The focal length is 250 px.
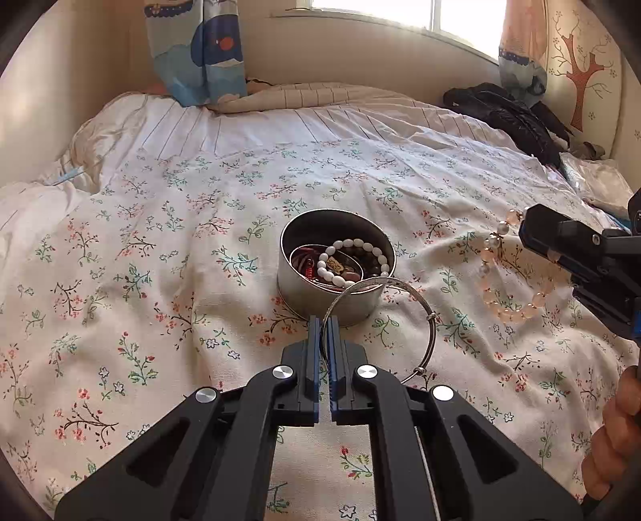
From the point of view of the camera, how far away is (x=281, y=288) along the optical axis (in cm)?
20.7

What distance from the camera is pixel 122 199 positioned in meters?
0.32

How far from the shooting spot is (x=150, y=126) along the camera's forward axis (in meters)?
0.45

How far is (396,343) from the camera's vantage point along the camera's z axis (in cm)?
18.5

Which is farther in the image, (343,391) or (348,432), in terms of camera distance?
(348,432)

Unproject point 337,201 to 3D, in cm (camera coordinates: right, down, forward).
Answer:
(2.4, -7.6, 30.8)

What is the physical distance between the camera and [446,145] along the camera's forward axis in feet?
1.75

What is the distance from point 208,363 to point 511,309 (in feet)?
0.94

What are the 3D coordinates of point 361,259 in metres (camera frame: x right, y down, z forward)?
(0.040, -0.002, 0.228)

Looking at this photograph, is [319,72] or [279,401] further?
[319,72]

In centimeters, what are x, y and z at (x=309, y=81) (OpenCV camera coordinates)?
(-3.6, -72.8, 81.3)

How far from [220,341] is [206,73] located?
87.7cm

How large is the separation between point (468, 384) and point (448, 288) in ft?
0.32

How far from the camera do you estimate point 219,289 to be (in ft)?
0.63

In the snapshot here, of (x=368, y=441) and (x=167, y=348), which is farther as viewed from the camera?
(x=167, y=348)

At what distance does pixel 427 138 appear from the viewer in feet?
1.81

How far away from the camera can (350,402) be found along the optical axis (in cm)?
6.6

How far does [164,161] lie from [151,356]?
0.46 metres

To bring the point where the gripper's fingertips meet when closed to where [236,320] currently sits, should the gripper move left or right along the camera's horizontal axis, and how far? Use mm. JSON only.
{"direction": "left", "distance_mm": 63}

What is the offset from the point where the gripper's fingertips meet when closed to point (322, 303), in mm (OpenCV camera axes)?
(3, -5, 43)

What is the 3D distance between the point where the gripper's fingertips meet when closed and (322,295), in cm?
4.1

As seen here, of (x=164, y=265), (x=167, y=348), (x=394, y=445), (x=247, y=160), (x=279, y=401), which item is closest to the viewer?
(x=394, y=445)

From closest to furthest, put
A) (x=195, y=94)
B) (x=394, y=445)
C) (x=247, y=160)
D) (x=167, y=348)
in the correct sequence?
(x=394, y=445)
(x=167, y=348)
(x=247, y=160)
(x=195, y=94)

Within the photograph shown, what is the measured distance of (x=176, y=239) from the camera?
0.27 metres

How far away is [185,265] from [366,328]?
0.628ft

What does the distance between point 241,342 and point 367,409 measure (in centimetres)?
13.3

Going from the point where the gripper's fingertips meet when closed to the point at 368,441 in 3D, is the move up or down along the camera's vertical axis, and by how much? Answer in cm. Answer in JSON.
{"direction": "down", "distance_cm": 8.2}
